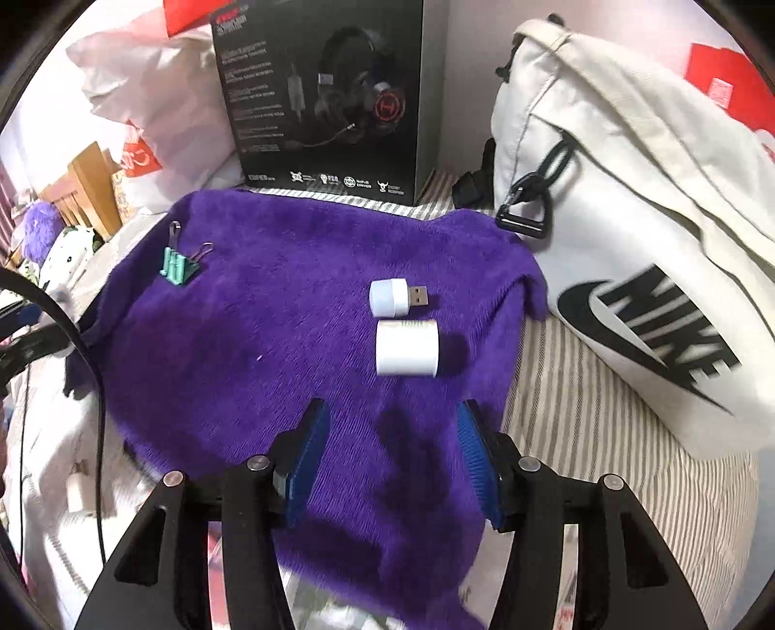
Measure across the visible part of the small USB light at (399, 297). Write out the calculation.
Actual size ≈ 3.6 cm
Edges: (369, 299), (427, 297)
Size in the image = √((427 − 369)² + (299 − 297)²) = 58 px
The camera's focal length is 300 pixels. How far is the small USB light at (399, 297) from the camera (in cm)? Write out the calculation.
Distance = focal length × actual size ÷ size in the image = 300 × 3.6 ÷ 58 = 18.6 cm
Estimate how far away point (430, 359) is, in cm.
15.0
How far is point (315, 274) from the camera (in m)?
0.210
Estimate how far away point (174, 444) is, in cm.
13.8
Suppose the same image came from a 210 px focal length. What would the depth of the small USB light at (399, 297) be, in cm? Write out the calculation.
Distance = focal length × actual size ÷ size in the image = 210 × 3.6 ÷ 58 = 13.0 cm
